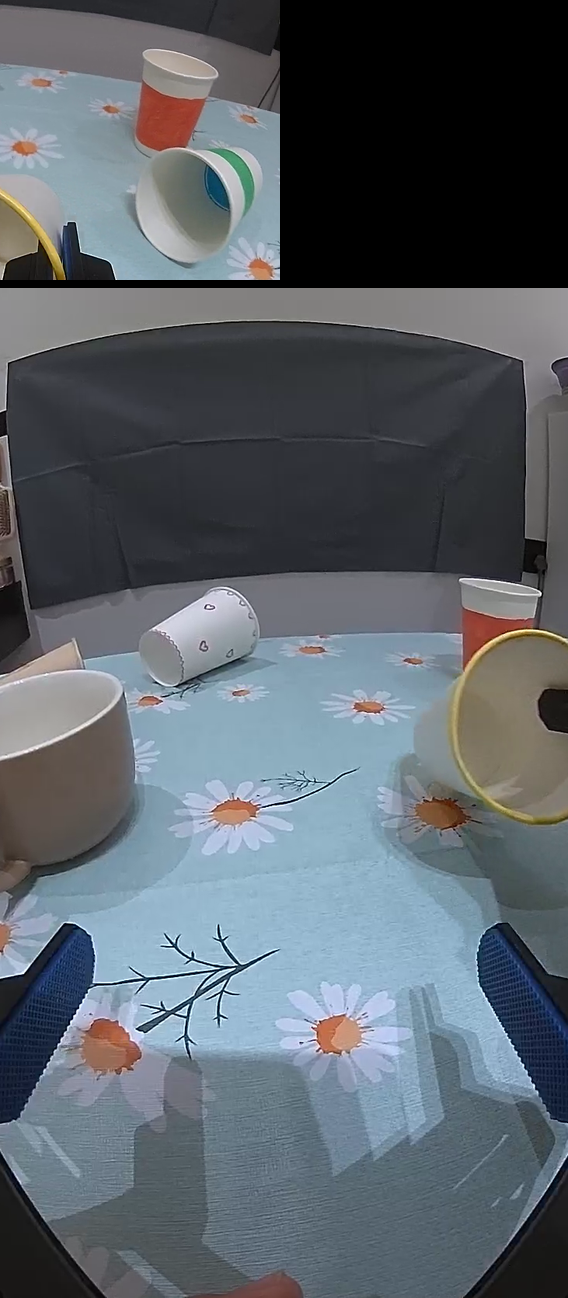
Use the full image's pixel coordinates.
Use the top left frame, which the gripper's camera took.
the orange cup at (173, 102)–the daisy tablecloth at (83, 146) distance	9.5 cm.
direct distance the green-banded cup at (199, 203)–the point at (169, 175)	4.9 cm.
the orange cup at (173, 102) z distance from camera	27.0 cm.
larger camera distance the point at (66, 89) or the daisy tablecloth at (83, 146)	The point at (66, 89).
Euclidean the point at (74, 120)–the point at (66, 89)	8.0 cm.
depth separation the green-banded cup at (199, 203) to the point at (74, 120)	7.3 cm.
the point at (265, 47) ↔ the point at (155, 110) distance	86.5 cm.
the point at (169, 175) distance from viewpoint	23.2 cm.
